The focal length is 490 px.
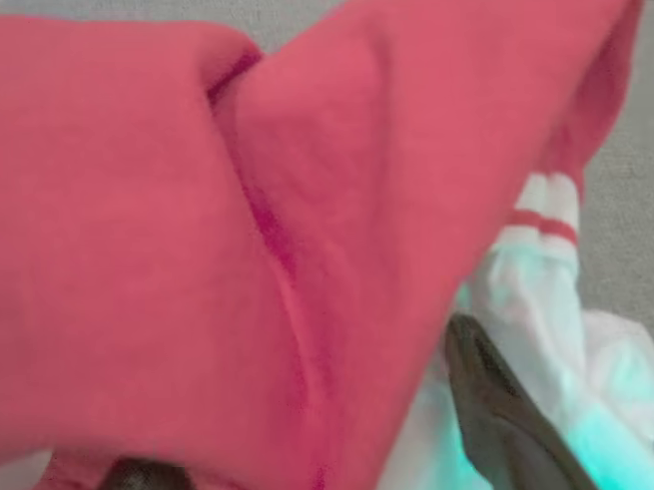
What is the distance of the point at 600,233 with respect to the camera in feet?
1.02

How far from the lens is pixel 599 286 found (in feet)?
0.96

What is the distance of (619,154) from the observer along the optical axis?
33.9 cm

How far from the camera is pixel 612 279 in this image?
11.69 inches

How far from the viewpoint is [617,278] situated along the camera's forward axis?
29.8 centimetres
